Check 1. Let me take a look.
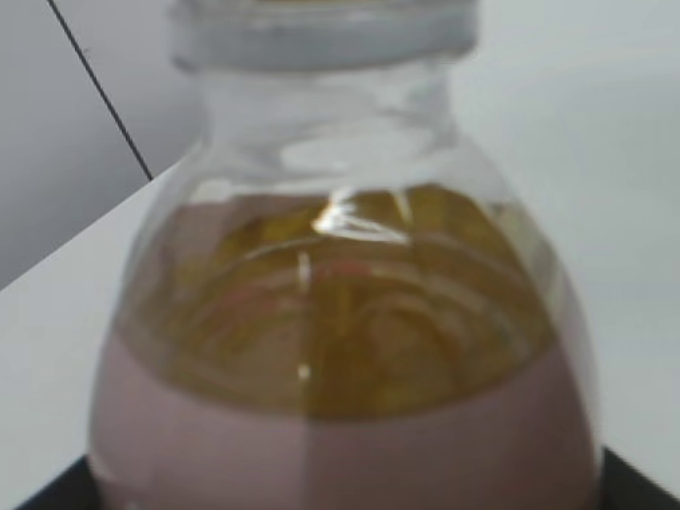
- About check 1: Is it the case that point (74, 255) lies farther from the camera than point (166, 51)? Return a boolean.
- false
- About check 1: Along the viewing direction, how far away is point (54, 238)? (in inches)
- 24.1 inches
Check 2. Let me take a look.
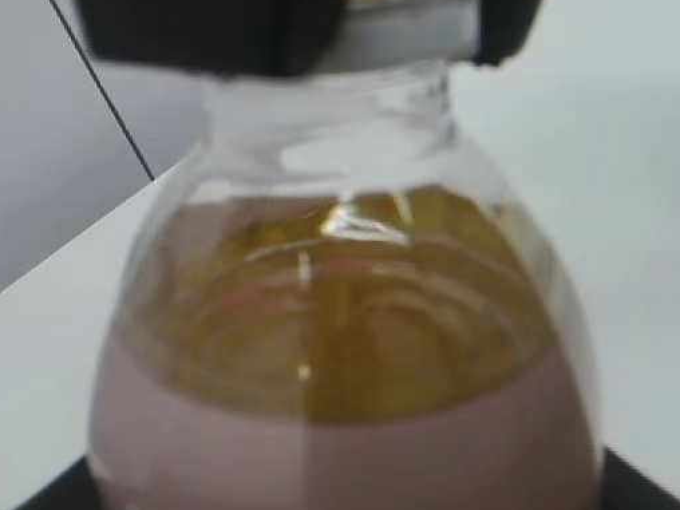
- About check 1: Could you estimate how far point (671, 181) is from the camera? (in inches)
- 13.2 inches
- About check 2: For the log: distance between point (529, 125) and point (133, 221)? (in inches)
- 11.3 inches
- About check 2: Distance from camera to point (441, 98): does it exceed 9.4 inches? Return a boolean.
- true
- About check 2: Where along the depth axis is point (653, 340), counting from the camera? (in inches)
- 10.5 inches
